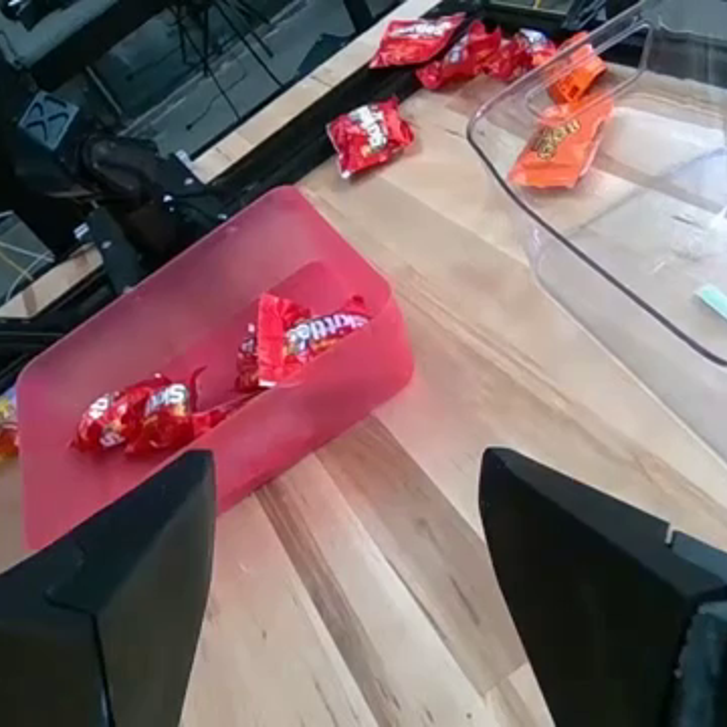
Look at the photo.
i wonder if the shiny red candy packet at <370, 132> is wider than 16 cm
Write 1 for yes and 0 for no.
0

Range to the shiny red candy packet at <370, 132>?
57.2 cm

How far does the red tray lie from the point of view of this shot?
51.9 cm

